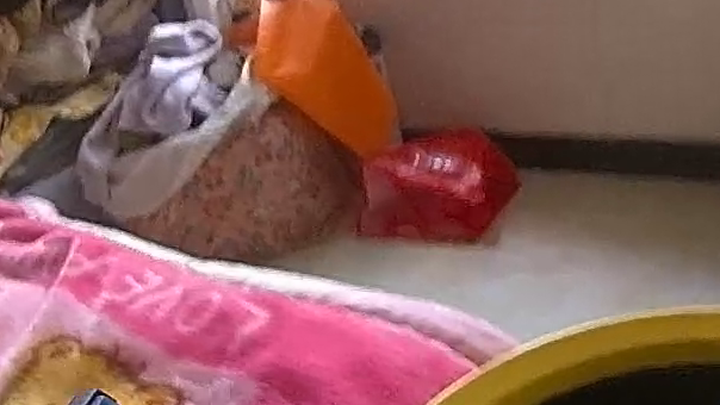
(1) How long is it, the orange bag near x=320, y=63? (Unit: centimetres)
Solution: 42.5 centimetres
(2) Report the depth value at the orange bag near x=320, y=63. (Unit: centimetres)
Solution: 160.8 centimetres
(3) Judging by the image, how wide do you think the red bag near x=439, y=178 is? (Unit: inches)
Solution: 13.8 inches
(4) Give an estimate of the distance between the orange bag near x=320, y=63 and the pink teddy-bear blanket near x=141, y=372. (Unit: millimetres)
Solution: 1227 millimetres
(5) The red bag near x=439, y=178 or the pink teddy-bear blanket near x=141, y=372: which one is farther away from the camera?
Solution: the red bag
